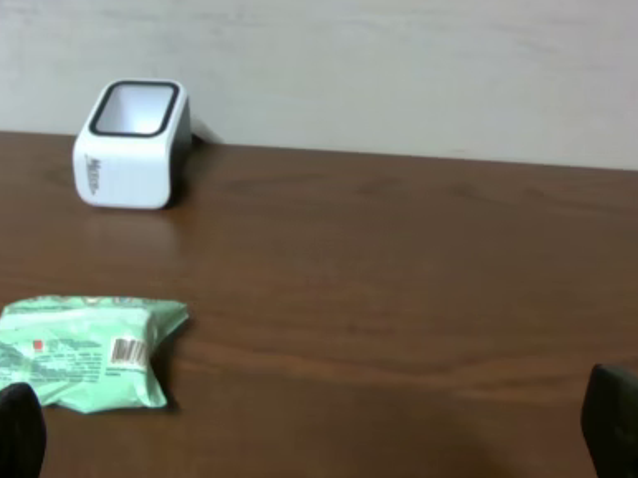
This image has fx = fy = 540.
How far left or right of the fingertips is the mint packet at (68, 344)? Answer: About 13.2 centimeters to the left.
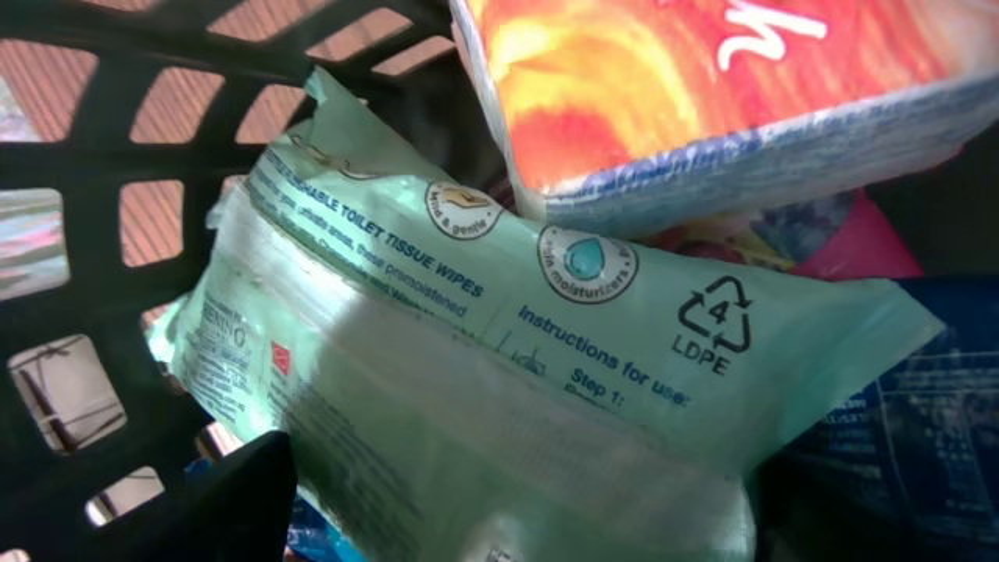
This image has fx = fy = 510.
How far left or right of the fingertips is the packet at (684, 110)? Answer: About 2.7 centimeters to the right.
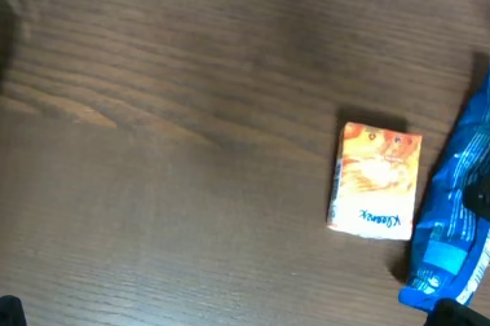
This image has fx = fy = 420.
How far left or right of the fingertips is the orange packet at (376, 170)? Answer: About 10.5 centimeters to the right.
